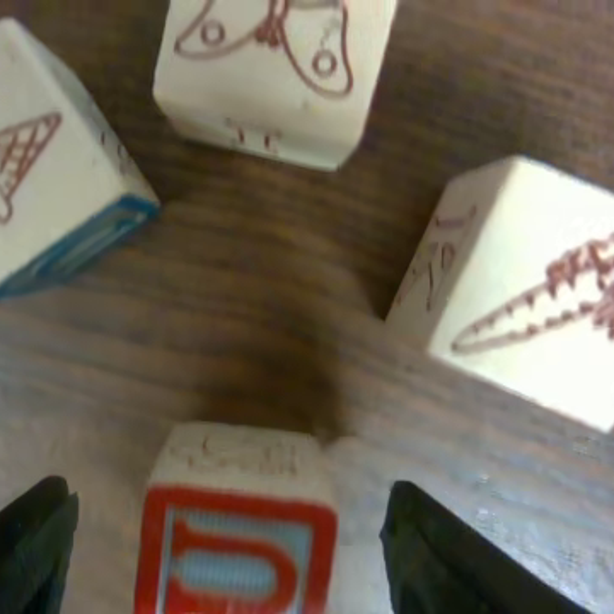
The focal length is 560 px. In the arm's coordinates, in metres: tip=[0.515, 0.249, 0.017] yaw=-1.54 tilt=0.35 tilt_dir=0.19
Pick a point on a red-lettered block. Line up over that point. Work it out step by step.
Red-lettered block: pixel (237, 529)
Going straight down, the gripper lands at: (224, 508)
Error right in the picture ≈ 0.003 m
Error up in the picture ≈ 0.001 m
Picture right, in the arm's axes = (cos(yaw), sin(yaw)) = (cos(-1.54), sin(-1.54)) = (0.031, -1.000)
Picture up, in the arm's axes = (-sin(yaw), cos(yaw)) = (1.000, 0.031)
Move = error right * picture right + error up * picture up = 0.003 * (0.031, -1.000) + 0.001 * (1.000, 0.031) = (0.001, -0.003) m
Goal = tip + move = (0.515, 0.249) + (0.001, -0.003) = (0.516, 0.246) m
Length of the move = sqrt(0.001^2 + (-0.003)^2) = 0.003 m
Lined up before the move (within 0.02 m)? 0.003 < 0.02, so yes
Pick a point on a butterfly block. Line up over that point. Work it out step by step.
Butterfly block: pixel (272, 62)
Going straight down, the gripper lands at: (224, 508)
Error right in the picture ≈ 0.007 m
Error up in the picture ≈ 0.071 m
Picture right, in the arm's axes = (cos(yaw), sin(yaw)) = (cos(-1.54), sin(-1.54)) = (0.031, -1.000)
Picture up, in the arm's axes = (-sin(yaw), cos(yaw)) = (1.000, 0.031)
Move = error right * picture right + error up * picture up = 0.007 * (0.031, -1.000) + 0.071 * (1.000, 0.031) = (0.071, -0.005) m
Goal = tip + move = (0.515, 0.249) + (0.071, -0.005) = (0.586, 0.244) m
Length of the move = sqrt(0.071^2 + (-0.005)^2) = 0.071 m
Lined up before the move (within 0.02 m)? 0.071 >= 0.02, so no
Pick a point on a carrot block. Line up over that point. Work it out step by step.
Carrot block: pixel (555, 280)
Going straight down, the gripper lands at: (224, 508)
Error right in the picture ≈ 0.047 m
Error up in the picture ≈ 0.040 m
Picture right, in the arm's axes = (cos(yaw), sin(yaw)) = (cos(-1.54), sin(-1.54)) = (0.031, -1.000)
Picture up, in the arm's axes = (-sin(yaw), cos(yaw)) = (1.000, 0.031)
Move = error right * picture right + error up * picture up = 0.047 * (0.031, -1.000) + 0.040 * (1.000, 0.031) = (0.041, -0.046) m
Goal = tip + move = (0.515, 0.249) + (0.041, -0.046) = (0.556, 0.203) m
Length of the move = sqrt(0.041^2 + (-0.046)^2) = 0.062 m
Lined up before the move (within 0.02 m)? 0.062 >= 0.02, so no
